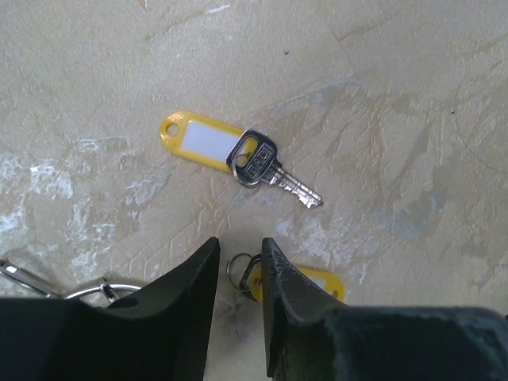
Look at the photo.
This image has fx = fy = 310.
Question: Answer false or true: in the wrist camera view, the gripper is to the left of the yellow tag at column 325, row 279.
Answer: True

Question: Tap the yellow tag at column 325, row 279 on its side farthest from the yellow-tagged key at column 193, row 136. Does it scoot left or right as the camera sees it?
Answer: Left

